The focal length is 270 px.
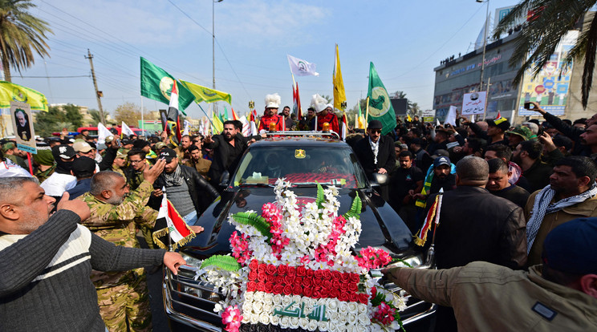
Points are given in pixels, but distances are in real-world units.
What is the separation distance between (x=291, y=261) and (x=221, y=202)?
174 cm

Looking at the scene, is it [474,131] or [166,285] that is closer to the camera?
[166,285]

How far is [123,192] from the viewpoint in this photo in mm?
2373

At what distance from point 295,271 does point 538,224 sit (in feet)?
7.33

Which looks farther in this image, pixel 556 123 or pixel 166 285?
pixel 556 123

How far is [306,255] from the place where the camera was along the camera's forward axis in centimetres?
174

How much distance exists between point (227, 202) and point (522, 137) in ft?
15.2

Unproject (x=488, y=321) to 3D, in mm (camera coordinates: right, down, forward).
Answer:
(799, 654, 1154)

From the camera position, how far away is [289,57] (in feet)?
31.8

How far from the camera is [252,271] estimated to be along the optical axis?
67.8 inches

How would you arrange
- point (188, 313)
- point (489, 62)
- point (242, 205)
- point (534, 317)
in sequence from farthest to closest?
point (489, 62)
point (242, 205)
point (188, 313)
point (534, 317)

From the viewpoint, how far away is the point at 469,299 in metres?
1.24

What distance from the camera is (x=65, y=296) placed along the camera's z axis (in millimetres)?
1505

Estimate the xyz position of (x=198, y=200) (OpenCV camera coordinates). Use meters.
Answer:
(-1.65, 0.56, 4.53)

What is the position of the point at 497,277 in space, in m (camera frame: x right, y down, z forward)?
(0.87, 0.49, 1.19)

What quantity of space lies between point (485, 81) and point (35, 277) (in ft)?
209

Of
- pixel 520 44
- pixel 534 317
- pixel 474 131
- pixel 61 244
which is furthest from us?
pixel 520 44

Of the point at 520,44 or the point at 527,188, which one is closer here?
the point at 527,188

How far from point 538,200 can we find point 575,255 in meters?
1.87

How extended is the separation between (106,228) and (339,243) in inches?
79.5

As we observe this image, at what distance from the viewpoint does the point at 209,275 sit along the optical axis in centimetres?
175

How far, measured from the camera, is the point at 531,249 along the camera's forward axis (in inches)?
95.1

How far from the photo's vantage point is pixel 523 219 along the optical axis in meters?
2.12
